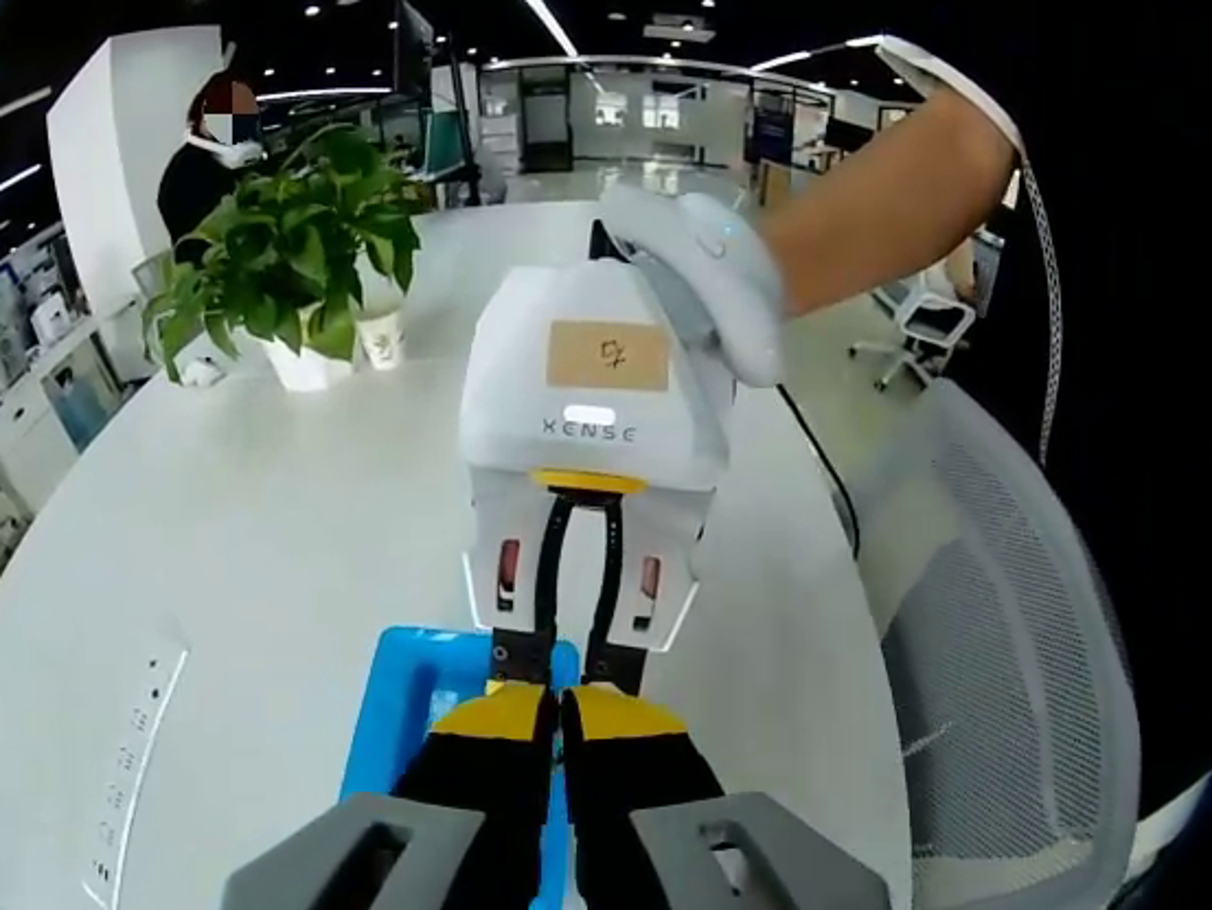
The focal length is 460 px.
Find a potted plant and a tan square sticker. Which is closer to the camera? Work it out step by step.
Potted plant: at (275, 277), depth ≈ 41.9 cm
Tan square sticker: at (592, 354), depth ≈ 9.4 cm
Compare the depths: 9.4 < 41.9
Closer: tan square sticker
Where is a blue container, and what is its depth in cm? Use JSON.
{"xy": [426, 672], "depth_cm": 28.7}
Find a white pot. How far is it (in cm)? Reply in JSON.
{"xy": [305, 371], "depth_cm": 55.3}
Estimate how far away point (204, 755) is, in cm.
22.7
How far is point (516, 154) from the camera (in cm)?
454.1
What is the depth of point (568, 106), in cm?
413.2
